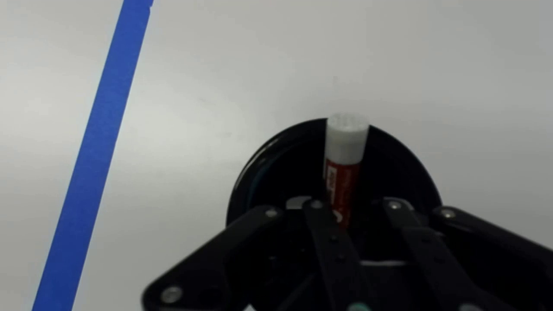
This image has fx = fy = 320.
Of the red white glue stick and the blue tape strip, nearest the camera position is the red white glue stick.
